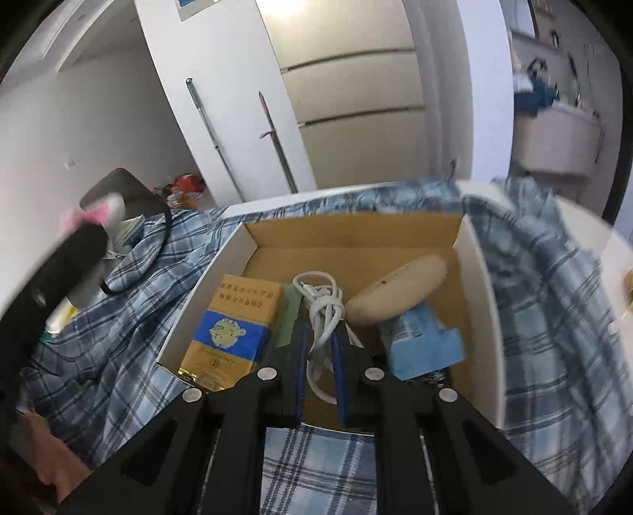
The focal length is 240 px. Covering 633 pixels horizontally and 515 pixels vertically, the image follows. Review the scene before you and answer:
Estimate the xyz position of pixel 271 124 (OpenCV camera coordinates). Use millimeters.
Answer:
(-221, -695, 1058)

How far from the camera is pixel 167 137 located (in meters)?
2.426

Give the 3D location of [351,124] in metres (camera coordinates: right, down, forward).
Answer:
(0.143, -0.553, 0.845)

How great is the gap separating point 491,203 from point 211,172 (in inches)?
71.15

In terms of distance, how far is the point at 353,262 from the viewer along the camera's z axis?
0.786 feet

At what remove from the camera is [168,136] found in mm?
2443

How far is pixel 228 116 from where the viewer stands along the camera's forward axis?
1290 mm

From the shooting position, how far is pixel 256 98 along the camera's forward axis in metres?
1.201

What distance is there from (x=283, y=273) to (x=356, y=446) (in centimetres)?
18.0

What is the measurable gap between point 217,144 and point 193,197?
1256mm

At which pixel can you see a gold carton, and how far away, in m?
[232,336], 0.149 m

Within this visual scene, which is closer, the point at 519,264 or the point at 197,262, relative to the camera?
the point at 519,264

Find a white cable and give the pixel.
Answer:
(323, 307)

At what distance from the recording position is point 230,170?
1.592 meters

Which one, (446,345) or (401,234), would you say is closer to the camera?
(446,345)

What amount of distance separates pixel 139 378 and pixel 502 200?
513 mm

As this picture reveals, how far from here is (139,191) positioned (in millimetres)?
803

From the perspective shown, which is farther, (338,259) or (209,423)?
(338,259)

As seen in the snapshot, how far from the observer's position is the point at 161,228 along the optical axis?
1.155 ft

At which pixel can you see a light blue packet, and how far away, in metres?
(425, 346), 0.112 metres
